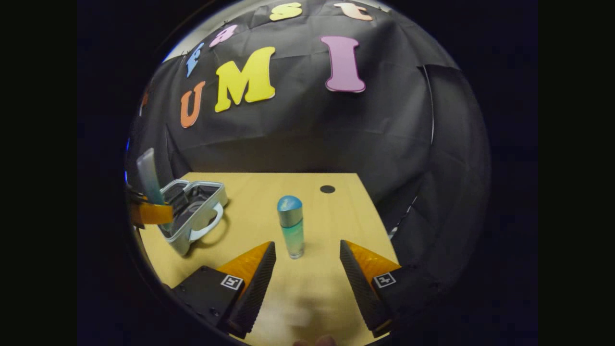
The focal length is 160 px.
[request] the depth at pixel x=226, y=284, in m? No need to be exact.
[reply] 0.06 m
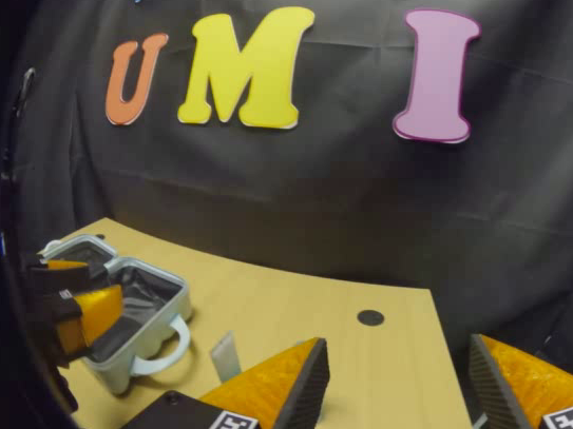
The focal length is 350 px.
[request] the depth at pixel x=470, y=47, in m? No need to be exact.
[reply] 0.59 m
